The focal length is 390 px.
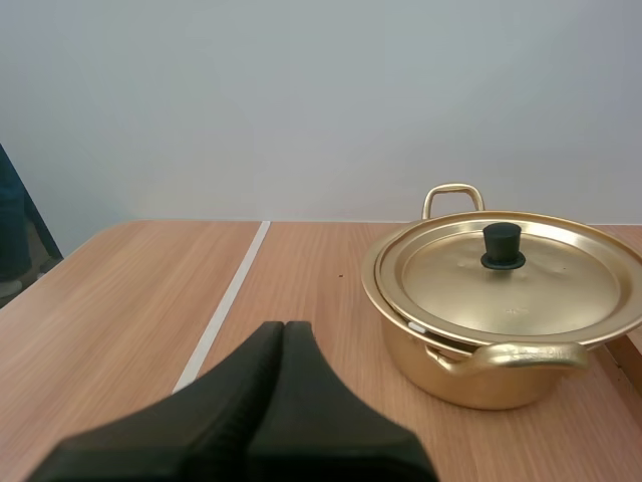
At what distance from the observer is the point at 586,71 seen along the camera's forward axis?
1.220 feet

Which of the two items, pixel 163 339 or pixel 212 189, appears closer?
pixel 163 339

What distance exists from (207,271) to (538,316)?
312 mm

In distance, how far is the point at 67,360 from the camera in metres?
0.306

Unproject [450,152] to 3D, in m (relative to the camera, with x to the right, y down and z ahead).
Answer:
(0.136, -0.097, 0.431)

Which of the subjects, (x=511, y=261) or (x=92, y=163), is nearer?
(x=511, y=261)

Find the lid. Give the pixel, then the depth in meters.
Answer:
(522, 286), 0.238 meters

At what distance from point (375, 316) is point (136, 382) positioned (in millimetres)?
193

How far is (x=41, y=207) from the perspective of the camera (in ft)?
1.749

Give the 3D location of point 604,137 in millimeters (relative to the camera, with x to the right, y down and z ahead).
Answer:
(289, -108, 404)

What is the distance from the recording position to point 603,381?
0.268 meters

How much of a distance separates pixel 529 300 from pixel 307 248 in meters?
0.258

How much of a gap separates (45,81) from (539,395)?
0.564 meters

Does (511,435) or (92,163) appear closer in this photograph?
(511,435)

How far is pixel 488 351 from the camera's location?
0.652 ft

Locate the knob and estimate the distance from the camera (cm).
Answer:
[501,245], 24.8 cm

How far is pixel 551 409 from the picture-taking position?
251 mm

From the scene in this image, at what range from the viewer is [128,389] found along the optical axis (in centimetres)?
28.0

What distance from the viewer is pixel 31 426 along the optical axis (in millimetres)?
256
